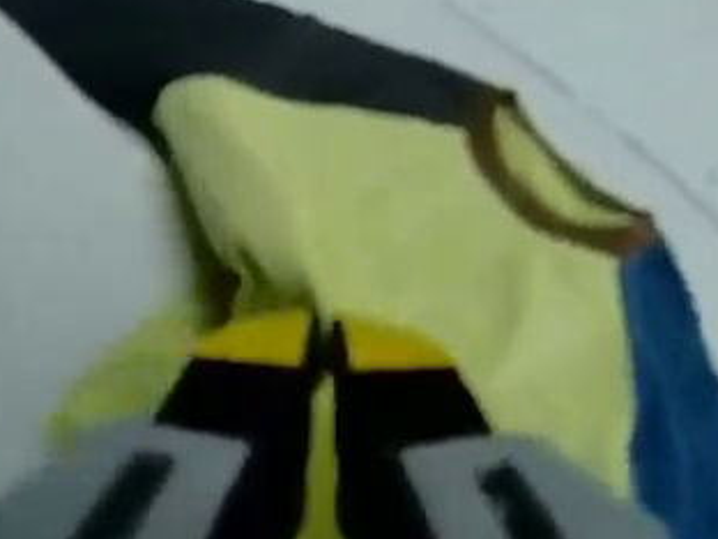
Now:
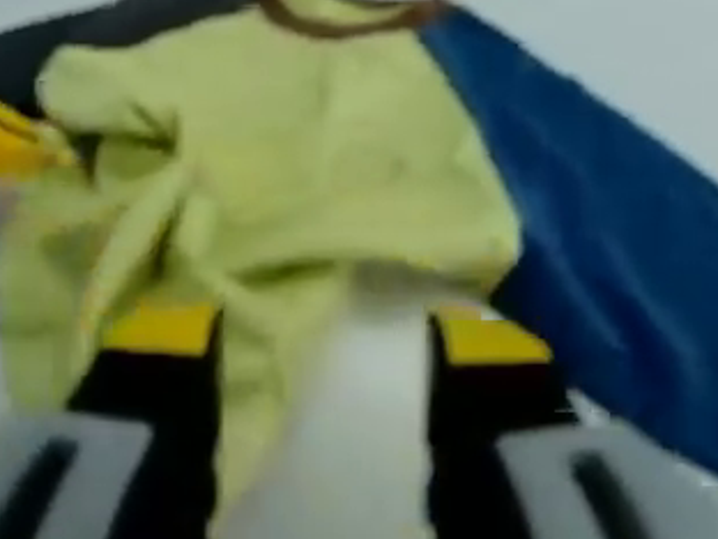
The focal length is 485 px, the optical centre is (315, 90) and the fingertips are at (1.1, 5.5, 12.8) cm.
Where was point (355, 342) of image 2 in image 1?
out of view
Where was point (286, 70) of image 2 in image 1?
[476, 246]
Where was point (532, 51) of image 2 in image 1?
[703, 334]
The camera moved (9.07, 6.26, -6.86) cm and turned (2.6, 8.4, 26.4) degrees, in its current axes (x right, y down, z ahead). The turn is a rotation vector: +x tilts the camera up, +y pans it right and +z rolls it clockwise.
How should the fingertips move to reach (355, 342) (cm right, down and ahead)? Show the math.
In image 1: out of view, so can't triangulate
Estimated depth: about 16.2 cm
Right of the camera: about 1.5 cm
Down from the camera: about 9.3 cm
From the fingertips = (right, down, depth) - fingertips = (1.5, 9.3, 16.2) - (1.1, 5.5, 12.8) = (0.4, 3.8, 3.4) cm
Between the fingers? no
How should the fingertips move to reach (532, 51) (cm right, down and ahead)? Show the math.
In image 1: (703, 334)
Lens distortion: too large to triangulate
Estimated depth: about 27.5 cm
Right of the camera: about 13.3 cm
Down from the camera: about -2.4 cm
From the fingertips = (right, down, depth) - fingertips = (13.3, -2.4, 27.5) - (1.1, 5.5, 12.8) = (12.2, -7.9, 14.7) cm
Between the fingers? no
